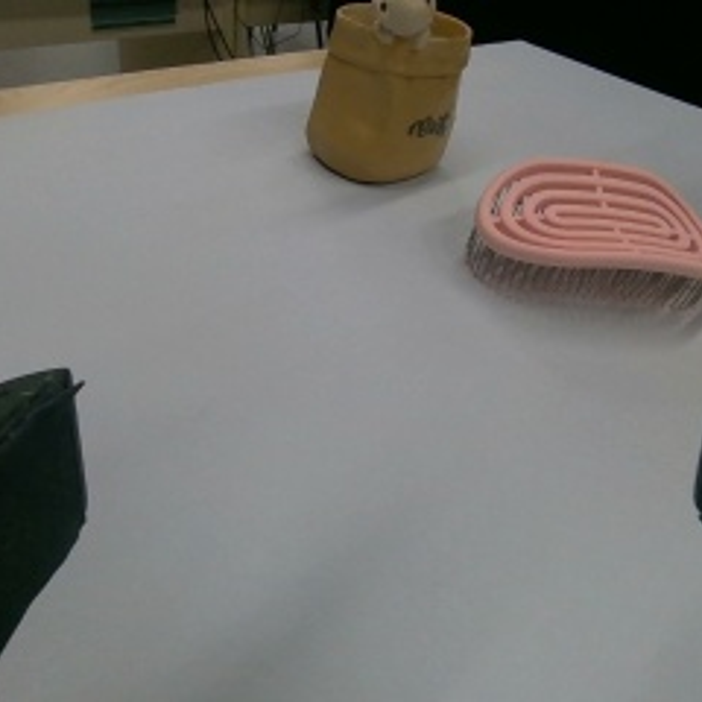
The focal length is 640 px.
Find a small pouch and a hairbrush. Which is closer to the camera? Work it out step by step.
Small pouch: pixel (387, 83), depth ≈ 32.0 cm
Hairbrush: pixel (592, 235), depth ≈ 28.3 cm
Compare the depths: 28.3 < 32.0
Answer: hairbrush
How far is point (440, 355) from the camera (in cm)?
24.8
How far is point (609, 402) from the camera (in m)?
0.240
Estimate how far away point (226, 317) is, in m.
0.249
